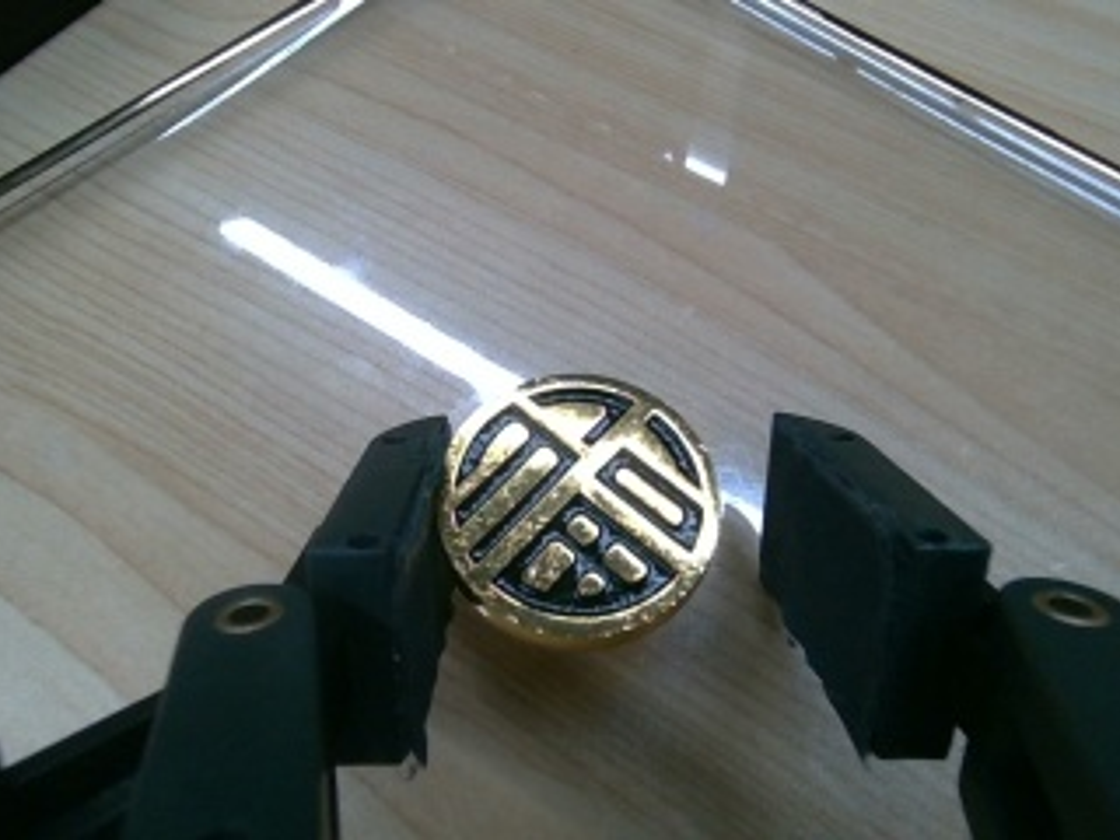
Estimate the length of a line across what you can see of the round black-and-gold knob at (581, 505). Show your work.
Actual span ≈ 3.3 cm
Edges: (581, 376), (581, 645)
Span in the image = 645 - 376 = 269 px
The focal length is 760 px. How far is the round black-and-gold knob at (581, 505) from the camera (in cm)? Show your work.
Depth = focal length * actual span / span in the image = 760 * 3.3 / 269 = 9.3 cm
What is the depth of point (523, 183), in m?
0.149
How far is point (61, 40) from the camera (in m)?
0.168
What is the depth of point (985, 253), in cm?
14.1
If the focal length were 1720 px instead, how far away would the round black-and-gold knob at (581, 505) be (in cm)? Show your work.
Depth = focal length * actual span / span in the image = 1720 * 3.3 / 269 = 21.1 cm
